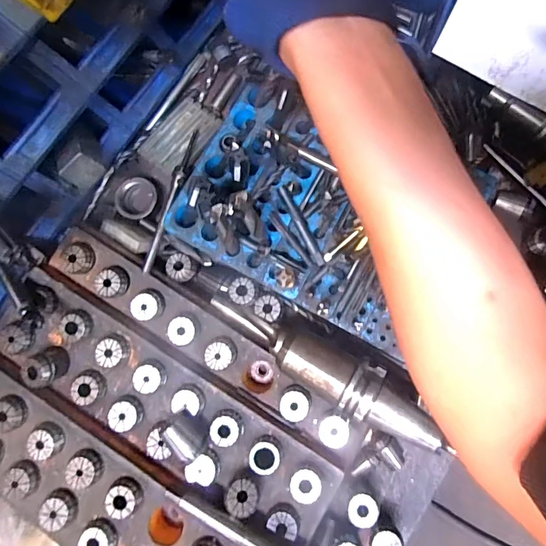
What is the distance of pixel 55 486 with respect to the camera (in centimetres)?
44.2

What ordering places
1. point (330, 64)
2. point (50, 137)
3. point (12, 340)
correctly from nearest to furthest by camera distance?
point (330, 64) → point (50, 137) → point (12, 340)

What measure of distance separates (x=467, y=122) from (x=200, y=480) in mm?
475

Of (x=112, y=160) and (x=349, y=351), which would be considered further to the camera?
(x=112, y=160)

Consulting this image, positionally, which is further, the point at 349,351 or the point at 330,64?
the point at 349,351

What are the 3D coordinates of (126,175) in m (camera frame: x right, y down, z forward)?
(-0.173, -0.120, 0.523)

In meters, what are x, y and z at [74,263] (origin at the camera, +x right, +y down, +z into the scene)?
(-0.201, -0.013, 0.465)

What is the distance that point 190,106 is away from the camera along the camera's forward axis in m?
0.51

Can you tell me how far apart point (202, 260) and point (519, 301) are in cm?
31.5

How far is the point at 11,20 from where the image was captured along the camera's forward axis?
312 mm

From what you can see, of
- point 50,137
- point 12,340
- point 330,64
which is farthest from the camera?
point 12,340

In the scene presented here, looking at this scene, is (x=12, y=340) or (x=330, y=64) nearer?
(x=330, y=64)

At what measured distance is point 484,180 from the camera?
46.1cm

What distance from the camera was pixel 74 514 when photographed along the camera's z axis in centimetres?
43.9

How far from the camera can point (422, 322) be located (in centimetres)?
23.0

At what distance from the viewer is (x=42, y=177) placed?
1.559ft

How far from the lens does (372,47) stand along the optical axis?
20.7 centimetres

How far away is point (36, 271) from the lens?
0.47 meters

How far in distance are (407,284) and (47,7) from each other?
0.969ft

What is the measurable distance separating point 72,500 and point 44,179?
31.5 centimetres

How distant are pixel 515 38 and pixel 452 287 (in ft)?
1.38

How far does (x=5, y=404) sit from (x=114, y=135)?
0.946 ft

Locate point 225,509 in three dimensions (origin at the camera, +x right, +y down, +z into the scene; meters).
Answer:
(-0.040, 0.208, 0.422)
